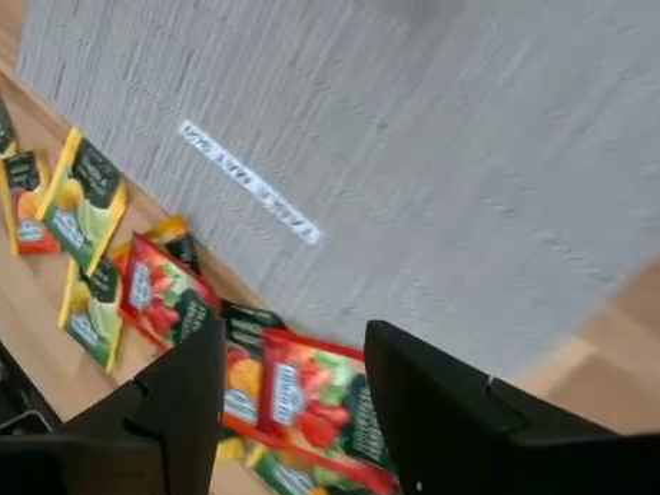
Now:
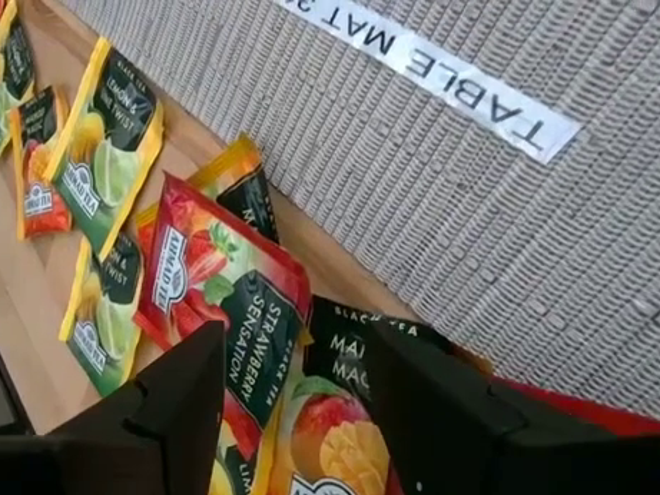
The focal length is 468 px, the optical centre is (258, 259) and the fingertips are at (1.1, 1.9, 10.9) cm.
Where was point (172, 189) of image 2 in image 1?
[138, 240]
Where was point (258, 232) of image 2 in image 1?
[190, 268]
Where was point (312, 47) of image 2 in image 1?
[212, 171]
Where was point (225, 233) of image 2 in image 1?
[172, 268]
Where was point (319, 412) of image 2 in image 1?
[229, 357]
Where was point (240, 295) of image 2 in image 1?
[184, 301]
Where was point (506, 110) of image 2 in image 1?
[296, 221]
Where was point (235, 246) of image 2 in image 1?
[178, 275]
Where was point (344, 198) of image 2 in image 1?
[232, 250]
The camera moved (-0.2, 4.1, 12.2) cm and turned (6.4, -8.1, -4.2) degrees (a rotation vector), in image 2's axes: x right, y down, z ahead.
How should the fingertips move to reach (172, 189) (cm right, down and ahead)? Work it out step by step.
Match in image 1: (138, 240)
Lens distortion: small
Corrected for the turn = (138, 240) rotated by (-6.4, 8.1, 4.2) degrees = (206, 286)
Parallax in y = 286 - 189 = 97 px
Pixels from centre = 286 - 259 = 27 px
Depth = (focal length * move down - pixels from centre * move ahead) / parallax = (468 * 4.1 - 27 * 12.2) / 97 = (1918.8 - 329.4) / 97 = 1589.4 / 97 = 16.4 cm
Right of the camera = (x - centre x) * depth / focal length = (172 - 258) * 16.4 / 468 = -3.0 cm
Down from the camera = (y - centre y) * depth / focal length = (189 - 259) * 16.4 / 468 = -2.5 cm
From the fingertips = (right, down, depth) - fingertips = (-3.0, -2.5, 16.4) - (1.1, 1.9, 10.9) = (-4.1, -4.4, 5.5) cm
Would the fingertips close on that exact spot? no
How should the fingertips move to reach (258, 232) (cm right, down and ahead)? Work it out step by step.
Match in image 1: (190, 268)
Lens distortion: small
Corrected for the turn = (190, 268) rotated by (-6.4, 8.1, 4.2) degrees = (254, 318)
Parallax in y = 318 - 232 = 86 px
Pixels from centre = 318 - 259 = 59 px
Depth = (focal length * move down - pixels from centre * move ahead) / parallax = (468 * 4.1 - 59 * 12.2) / 86 = (1918.8 - 719.8) / 86 = 1199 / 86 = 13.9 cm
Right of the camera = (x - centre x) * depth / focal length = (258 - 258) * 13.9 / 468 = 0.0 cm
Down from the camera = (y - centre y) * depth / focal length = (232 - 259) * 13.9 / 468 = -0.8 cm
From the fingertips = (right, down, depth) - fingertips = (0.0, -0.8, 13.9) - (1.1, 1.9, 10.9) = (-1.1, -2.7, 3.0) cm
Would the fingertips close on that exact spot? no
